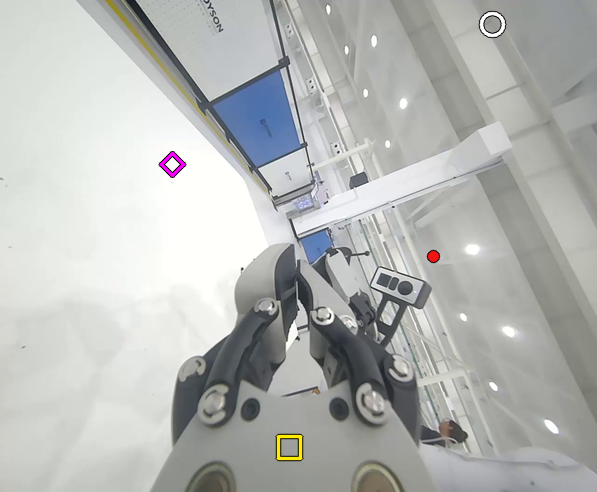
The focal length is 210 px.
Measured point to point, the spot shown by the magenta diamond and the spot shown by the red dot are four hundred ninety-two centimetres apart.
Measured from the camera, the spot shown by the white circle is two hundred sixty-nine centimetres away.
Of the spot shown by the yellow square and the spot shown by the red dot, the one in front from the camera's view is the spot shown by the yellow square.
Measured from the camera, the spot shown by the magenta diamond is thirty-three centimetres away.
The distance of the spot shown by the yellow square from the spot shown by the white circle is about four hundred seventy-six centimetres.
